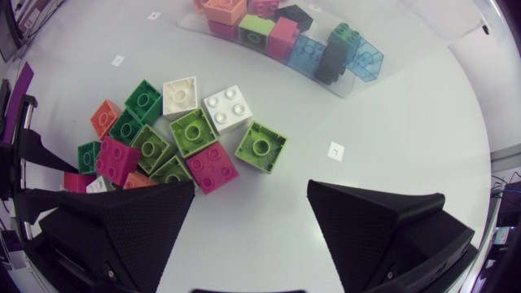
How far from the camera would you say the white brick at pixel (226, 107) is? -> Somewhere near 5.9 inches.
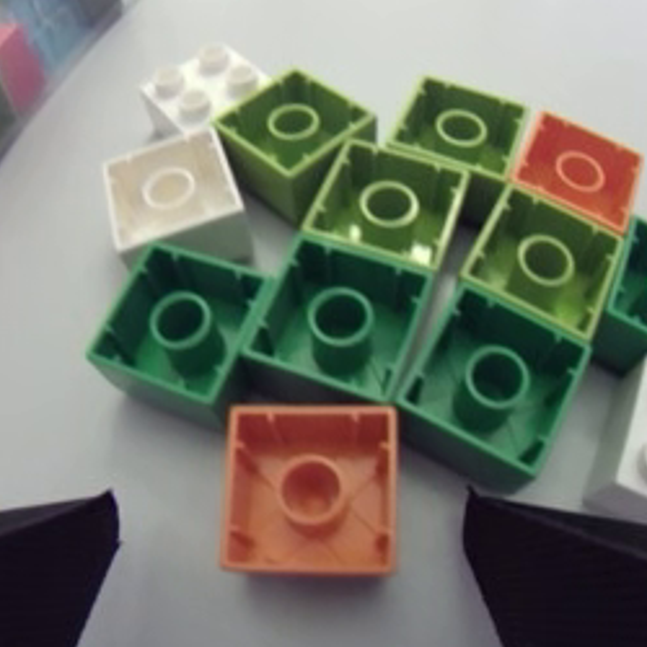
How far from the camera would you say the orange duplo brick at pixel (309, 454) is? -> Somewhere near 4.4 inches.
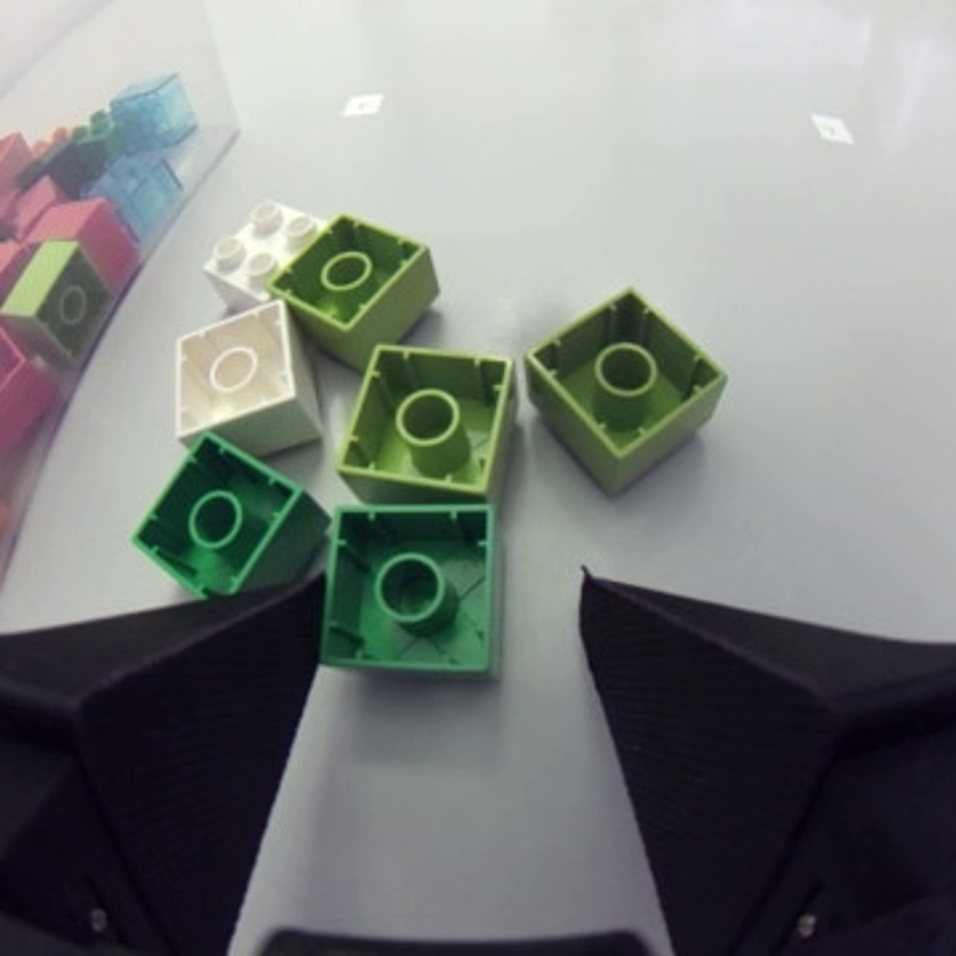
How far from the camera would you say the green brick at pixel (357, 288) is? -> Somewhere near 5.7 inches.
